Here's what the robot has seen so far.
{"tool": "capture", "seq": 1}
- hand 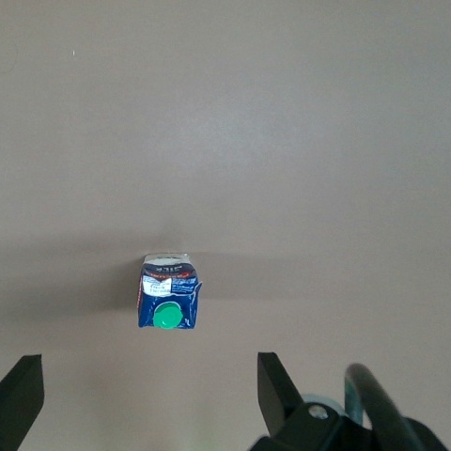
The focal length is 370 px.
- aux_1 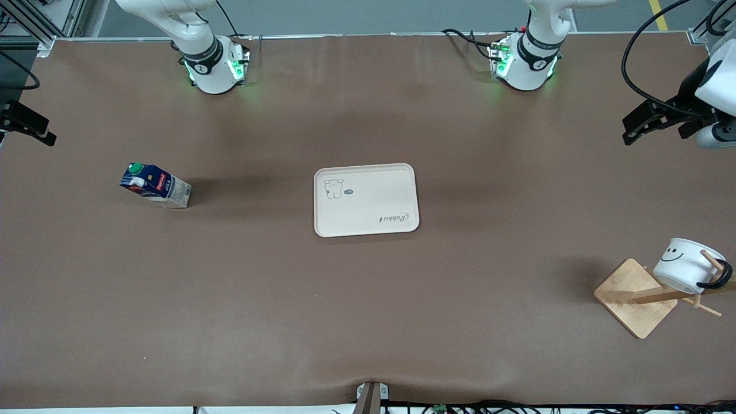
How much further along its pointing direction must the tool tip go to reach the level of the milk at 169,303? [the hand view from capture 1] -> 26 cm
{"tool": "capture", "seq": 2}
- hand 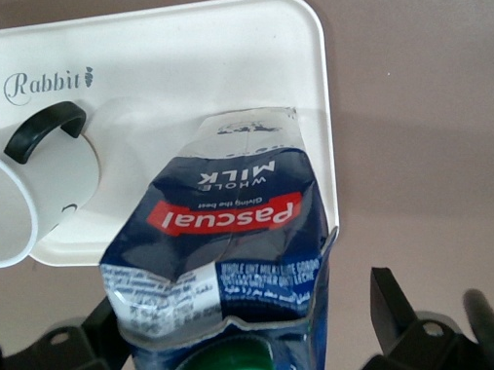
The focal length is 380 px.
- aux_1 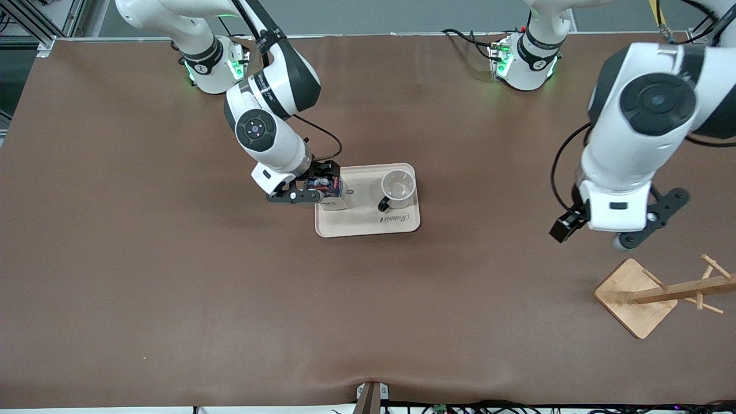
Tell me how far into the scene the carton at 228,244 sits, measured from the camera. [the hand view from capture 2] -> 11 cm
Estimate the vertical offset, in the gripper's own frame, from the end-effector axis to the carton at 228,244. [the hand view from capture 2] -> up by 3 cm
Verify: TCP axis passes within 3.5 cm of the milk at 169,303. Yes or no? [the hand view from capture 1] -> no
